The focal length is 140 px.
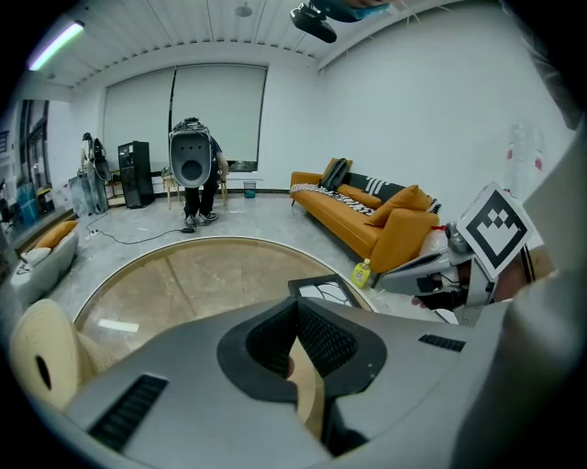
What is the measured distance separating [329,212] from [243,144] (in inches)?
91.26

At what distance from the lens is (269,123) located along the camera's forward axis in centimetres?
222.6

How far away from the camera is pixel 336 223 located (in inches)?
42.59

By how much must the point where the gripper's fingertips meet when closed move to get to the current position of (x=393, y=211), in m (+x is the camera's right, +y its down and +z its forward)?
(0.524, -0.160, 0.545)

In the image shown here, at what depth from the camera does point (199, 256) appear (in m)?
0.352

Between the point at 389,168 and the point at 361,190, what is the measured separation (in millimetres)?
394

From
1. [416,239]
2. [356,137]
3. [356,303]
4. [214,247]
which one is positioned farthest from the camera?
[356,137]

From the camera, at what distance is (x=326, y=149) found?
225.2cm

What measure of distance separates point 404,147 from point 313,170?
1.871 m

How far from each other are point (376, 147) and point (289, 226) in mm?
1389

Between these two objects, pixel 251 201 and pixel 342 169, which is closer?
pixel 342 169

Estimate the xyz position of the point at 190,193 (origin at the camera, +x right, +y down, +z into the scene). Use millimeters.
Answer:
(-1060, -378, 1190)

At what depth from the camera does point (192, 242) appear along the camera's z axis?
13.57 inches

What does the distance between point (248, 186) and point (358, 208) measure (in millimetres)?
1967

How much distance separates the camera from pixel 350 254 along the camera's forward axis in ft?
3.888

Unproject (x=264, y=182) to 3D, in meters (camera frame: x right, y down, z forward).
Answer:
(-0.622, -1.000, 2.751)

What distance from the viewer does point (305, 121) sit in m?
2.367

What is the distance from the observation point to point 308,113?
7.527 feet

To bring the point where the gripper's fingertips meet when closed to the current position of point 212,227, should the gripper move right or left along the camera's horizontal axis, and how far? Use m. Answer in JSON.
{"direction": "left", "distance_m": 0.867}

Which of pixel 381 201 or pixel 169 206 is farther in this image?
pixel 169 206

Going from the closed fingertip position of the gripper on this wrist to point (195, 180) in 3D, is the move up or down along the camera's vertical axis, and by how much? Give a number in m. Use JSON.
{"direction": "up", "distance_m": 0.466}

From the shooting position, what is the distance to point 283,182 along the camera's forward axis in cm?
286.7

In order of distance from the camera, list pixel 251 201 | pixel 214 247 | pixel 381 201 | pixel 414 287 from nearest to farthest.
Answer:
pixel 414 287
pixel 214 247
pixel 381 201
pixel 251 201

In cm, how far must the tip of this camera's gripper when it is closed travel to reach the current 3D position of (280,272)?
27.2

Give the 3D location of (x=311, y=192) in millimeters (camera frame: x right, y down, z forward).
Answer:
(196, -445, 1578)

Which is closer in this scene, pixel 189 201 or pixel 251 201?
pixel 189 201

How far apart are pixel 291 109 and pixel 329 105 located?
749mm
